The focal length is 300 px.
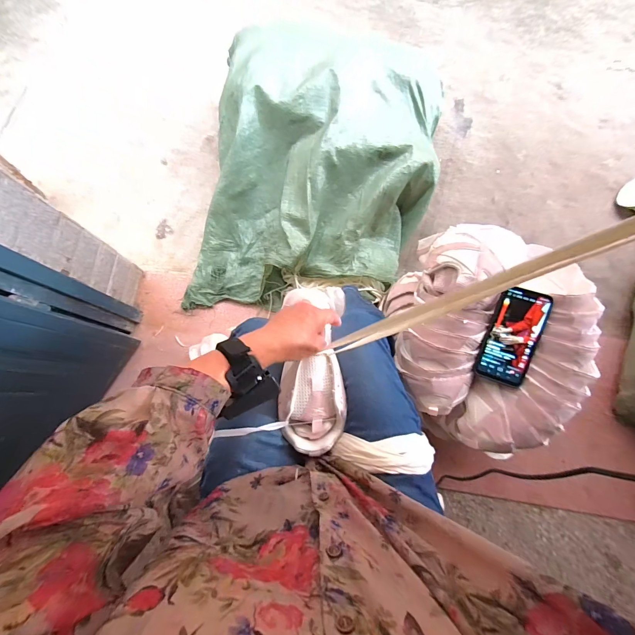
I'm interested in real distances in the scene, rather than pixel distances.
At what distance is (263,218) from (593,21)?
191.0 cm

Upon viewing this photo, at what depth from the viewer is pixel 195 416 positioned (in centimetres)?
27.7

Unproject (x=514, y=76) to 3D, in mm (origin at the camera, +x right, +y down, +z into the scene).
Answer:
(879, -1077, 1362)

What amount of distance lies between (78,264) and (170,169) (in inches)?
24.85

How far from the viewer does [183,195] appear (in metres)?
1.148

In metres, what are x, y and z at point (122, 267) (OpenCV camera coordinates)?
(-0.576, -0.148, 0.898)

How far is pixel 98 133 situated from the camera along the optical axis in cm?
129.3

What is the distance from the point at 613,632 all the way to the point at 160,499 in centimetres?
36.8

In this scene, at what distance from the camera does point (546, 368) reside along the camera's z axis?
1.711 ft

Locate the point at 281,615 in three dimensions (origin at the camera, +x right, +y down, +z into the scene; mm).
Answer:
(-23, 189, 193)

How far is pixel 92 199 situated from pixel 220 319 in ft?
2.487

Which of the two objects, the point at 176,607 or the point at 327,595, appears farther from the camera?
the point at 327,595

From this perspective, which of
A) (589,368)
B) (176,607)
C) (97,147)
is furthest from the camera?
(97,147)

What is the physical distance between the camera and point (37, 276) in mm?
619

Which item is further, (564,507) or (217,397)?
(564,507)

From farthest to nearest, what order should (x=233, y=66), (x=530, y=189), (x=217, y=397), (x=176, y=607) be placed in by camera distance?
1. (x=530, y=189)
2. (x=233, y=66)
3. (x=217, y=397)
4. (x=176, y=607)

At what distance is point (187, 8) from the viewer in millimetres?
1537

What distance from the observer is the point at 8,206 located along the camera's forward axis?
22.36 inches

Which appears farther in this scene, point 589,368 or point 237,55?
point 237,55

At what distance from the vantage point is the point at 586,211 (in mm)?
1145

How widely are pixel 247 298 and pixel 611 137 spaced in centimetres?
161.4

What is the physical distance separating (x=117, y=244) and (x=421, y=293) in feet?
3.414

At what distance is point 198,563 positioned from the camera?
222 millimetres
